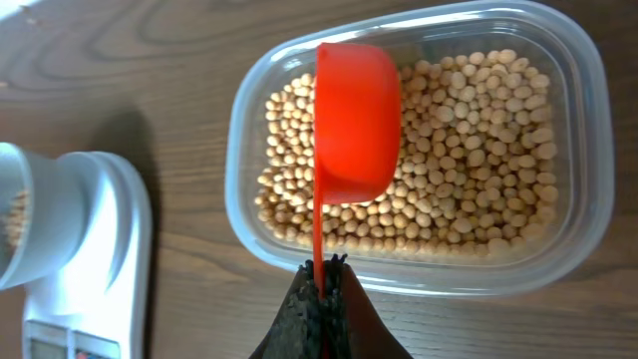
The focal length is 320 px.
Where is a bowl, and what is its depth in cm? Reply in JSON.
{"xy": [32, 174], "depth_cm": 23.5}
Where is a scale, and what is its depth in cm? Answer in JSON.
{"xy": [85, 305], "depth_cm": 26.6}
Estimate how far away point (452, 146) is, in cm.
15.3
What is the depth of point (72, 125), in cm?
37.0
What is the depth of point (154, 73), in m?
0.32
